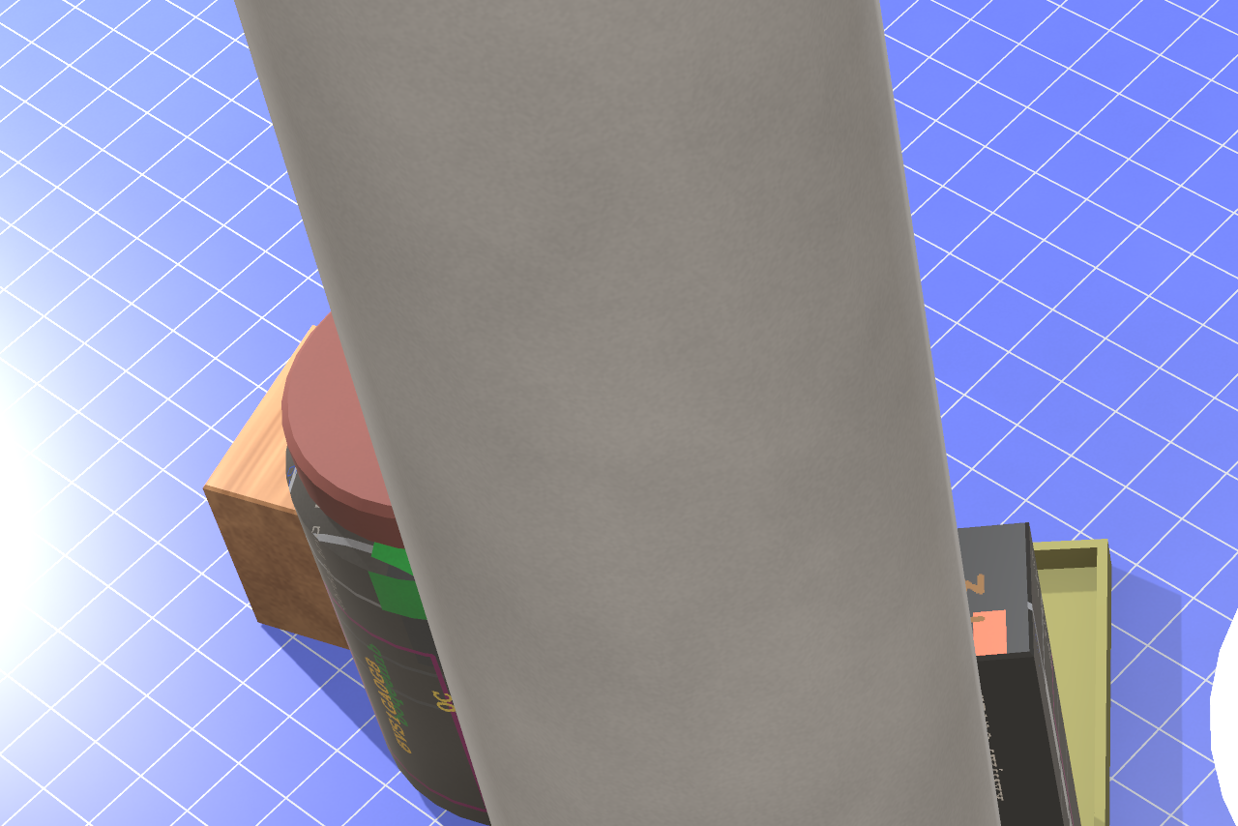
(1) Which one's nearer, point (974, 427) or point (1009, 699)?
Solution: point (1009, 699)
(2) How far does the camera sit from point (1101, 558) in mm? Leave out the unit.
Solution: 994
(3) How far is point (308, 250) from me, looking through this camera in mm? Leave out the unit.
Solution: 1133
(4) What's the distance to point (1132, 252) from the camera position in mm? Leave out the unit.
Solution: 1074
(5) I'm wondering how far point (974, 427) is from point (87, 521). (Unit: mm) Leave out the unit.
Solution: 241
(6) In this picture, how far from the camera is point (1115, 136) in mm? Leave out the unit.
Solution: 1103
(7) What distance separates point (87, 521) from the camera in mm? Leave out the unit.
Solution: 1081
